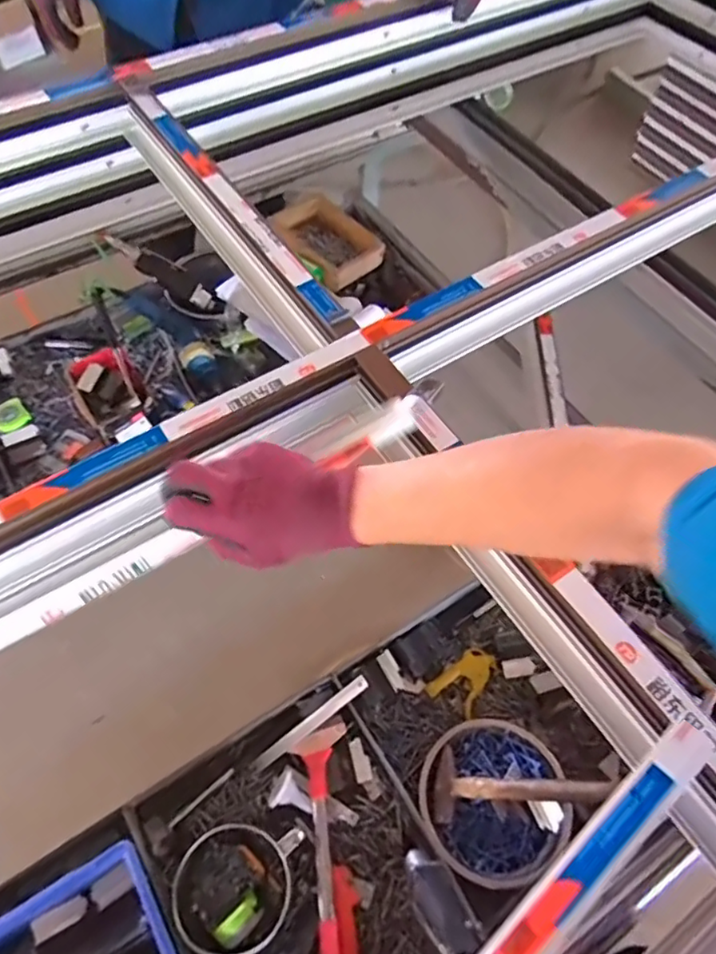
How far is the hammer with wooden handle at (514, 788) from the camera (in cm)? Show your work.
Edges: (439, 760), (609, 796)
True span ≈ 23.2 cm
Span in pixels = √((609 - 439)² + (796 - 760)²) = 174 px
Focal length ≈ 600 px
Depth = focal length · true span / span in pixels = 600 · 23.2 / 174 = 80.0 cm
